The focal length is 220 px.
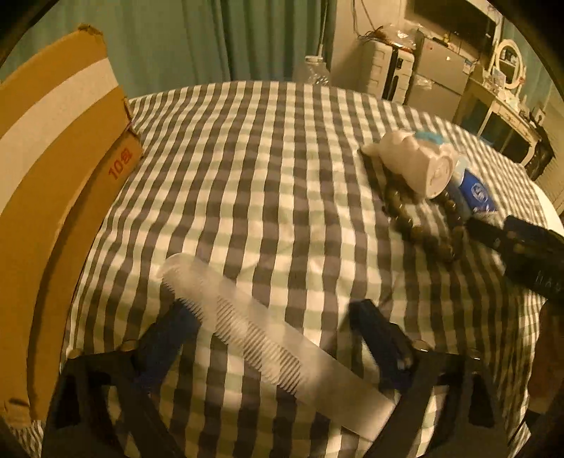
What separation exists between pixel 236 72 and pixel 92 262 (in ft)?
6.281

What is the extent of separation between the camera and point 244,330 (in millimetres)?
95

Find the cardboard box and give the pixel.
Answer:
[53, 175]

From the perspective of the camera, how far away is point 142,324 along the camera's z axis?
9.6cm

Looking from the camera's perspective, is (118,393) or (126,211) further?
(126,211)

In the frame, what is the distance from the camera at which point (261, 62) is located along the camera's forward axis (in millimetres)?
1300

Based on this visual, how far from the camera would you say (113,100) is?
100 millimetres

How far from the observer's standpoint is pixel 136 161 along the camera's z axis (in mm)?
155

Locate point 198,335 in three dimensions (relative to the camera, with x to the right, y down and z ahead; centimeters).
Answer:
(-3.6, 4.7, 9.6)

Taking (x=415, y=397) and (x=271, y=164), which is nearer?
(x=415, y=397)

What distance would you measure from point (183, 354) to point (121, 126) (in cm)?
16.4

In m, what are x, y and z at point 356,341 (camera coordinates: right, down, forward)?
(0.041, 0.049, 0.093)

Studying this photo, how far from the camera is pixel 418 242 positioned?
117 millimetres

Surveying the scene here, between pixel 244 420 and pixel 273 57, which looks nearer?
pixel 244 420

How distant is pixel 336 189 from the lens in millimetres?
136

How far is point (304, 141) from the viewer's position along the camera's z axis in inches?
6.25

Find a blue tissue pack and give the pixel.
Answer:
[475, 194]

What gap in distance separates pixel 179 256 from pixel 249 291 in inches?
1.74

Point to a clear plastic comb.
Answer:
[269,341]

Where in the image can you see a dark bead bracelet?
(414, 229)

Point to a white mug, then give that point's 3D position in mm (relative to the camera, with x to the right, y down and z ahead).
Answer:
(419, 166), at (95, -48, 111)

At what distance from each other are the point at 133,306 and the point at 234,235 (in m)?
0.072
